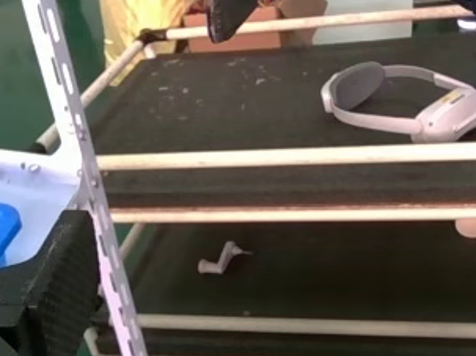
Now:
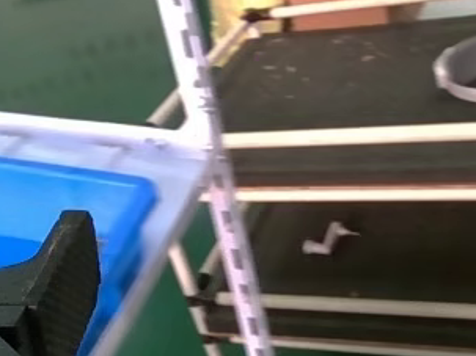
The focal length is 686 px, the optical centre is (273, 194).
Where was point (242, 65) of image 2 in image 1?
[137, 85]
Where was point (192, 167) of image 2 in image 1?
[66, 192]
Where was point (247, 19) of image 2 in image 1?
[143, 39]
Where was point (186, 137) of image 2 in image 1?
[59, 162]
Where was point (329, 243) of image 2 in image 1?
[222, 263]
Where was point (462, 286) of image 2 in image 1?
[350, 302]
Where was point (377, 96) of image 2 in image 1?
[267, 119]
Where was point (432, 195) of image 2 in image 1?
[316, 216]
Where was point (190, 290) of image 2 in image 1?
hidden
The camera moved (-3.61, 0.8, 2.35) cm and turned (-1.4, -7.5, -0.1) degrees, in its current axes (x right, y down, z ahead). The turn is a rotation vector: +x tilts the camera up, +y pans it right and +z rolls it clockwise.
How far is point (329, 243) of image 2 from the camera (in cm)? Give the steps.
Match in image 1: (222, 263)
Lens distortion: small
Corrected for the turn = (222, 263) rotated by (1.4, 7.5, 0.1) degrees = (312, 246)
Disparity in x = 312 - 329 = -17 px
Pixels from centre = 312 - 273 = 39 px
Depth = (focal length * move right - pixels from centre * move ahead) / disparity = (686 * (-3.61) - 39 * 2.35) / (-17) = (-2476.46 - 91.65) / (-17) = -2568.11 / (-17) = 151.1 cm
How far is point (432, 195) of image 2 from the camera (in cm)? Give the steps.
Match in image 1: (316, 216)
Lens distortion: small
Corrected for the turn = (316, 216) rotated by (1.4, 7.5, 0.1) degrees = (407, 200)
Disparity in x = 407 - 432 = -25 px
Pixels from centre = 407 - 273 = 134 px
Depth = (focal length * move right - pixels from centre * move ahead) / disparity = (686 * (-3.61) - 134 * 2.35) / (-25) = (-2476.46 - 314.9) / (-25) = -2791.36 / (-25) = 111.7 cm
